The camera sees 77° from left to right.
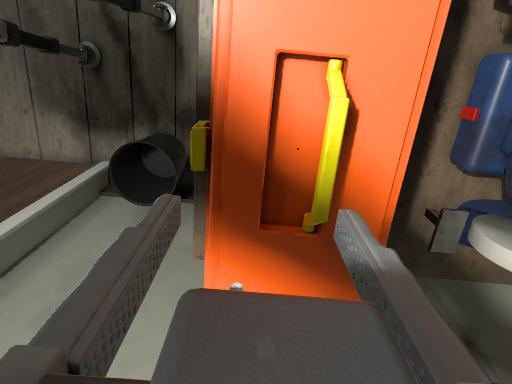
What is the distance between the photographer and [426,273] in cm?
54.8

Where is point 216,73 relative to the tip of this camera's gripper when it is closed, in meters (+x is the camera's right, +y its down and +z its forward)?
(-0.036, -0.118, 0.116)

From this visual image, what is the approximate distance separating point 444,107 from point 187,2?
1057mm

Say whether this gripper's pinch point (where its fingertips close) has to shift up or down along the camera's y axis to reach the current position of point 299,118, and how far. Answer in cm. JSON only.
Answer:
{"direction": "up", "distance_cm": 8.3}

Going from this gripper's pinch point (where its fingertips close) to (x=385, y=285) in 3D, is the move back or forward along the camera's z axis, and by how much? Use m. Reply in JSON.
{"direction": "back", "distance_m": 0.060}

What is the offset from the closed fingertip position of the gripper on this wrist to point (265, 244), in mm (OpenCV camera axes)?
(9, 43, 172)

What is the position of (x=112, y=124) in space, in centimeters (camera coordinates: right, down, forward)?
(-59.7, -28.1, 133.6)

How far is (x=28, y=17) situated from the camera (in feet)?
3.92

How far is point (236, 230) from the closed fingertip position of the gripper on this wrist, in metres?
0.17

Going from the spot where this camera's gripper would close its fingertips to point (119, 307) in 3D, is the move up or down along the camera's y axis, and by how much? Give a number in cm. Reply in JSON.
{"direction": "down", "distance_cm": 2.0}

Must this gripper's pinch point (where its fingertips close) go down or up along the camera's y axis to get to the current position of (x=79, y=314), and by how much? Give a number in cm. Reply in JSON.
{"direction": "down", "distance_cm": 1.9}

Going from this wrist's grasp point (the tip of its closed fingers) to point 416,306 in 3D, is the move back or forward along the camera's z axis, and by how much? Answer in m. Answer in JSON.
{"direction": "back", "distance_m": 0.070}

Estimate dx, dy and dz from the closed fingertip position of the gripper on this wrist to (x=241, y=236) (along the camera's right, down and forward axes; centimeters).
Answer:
(-1.7, 3.4, 16.9)

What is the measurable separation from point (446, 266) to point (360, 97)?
40.3cm

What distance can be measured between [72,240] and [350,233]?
42.40 inches

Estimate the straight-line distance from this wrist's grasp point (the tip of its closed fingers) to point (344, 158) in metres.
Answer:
0.17

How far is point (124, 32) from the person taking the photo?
121.0cm

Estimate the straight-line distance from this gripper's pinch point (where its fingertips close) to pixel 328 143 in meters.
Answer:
0.13

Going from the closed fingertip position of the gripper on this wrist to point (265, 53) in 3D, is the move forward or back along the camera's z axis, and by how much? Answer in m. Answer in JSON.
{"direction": "forward", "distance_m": 0.104}

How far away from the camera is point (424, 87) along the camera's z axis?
28.5 cm
